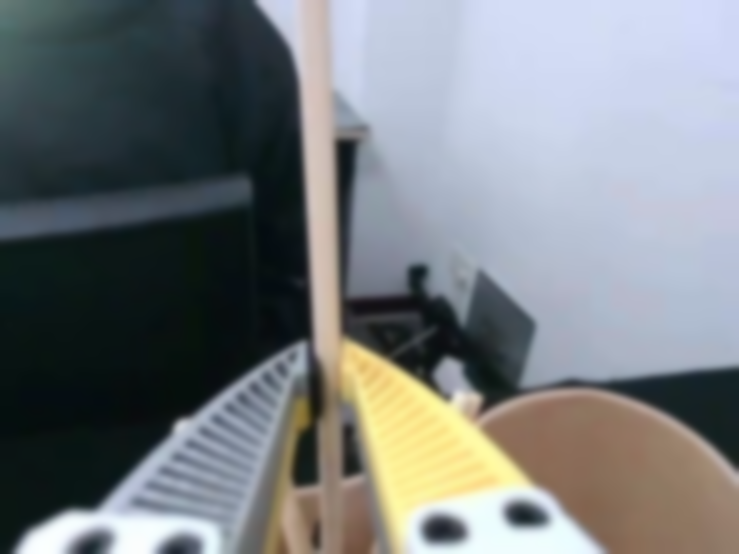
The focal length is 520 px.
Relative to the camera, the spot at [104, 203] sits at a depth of 12 inches.
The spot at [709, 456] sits 6 inches from the camera.
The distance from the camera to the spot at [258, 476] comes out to 3 inches.
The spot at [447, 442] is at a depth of 4 inches.
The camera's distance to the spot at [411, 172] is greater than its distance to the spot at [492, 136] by 12 inches.
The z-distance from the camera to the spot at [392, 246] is 63 inches.
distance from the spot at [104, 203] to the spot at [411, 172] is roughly 49 inches
